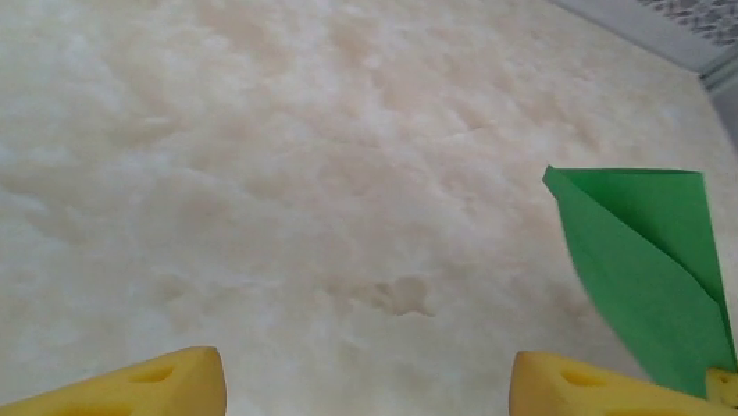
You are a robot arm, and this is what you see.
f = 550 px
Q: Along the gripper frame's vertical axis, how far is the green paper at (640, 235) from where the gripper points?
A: down: 0.066 meters
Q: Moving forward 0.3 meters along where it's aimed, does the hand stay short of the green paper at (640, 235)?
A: nope
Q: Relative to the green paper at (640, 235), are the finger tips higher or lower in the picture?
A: lower
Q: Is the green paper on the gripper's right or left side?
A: right
